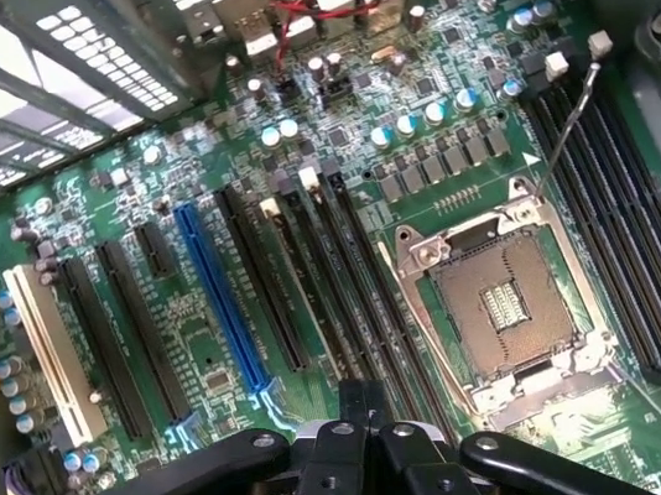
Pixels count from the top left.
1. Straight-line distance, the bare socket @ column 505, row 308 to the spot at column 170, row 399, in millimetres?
It's about 158 millimetres.
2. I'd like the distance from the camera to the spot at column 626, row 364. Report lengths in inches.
It's 8.6 inches away.
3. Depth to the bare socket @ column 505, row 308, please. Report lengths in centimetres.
Close to 22.1 centimetres.
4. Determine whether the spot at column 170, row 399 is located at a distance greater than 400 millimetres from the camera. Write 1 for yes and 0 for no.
0
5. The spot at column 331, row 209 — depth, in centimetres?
Close to 22.5 centimetres.
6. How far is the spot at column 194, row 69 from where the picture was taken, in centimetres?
Depth: 22.5 centimetres.
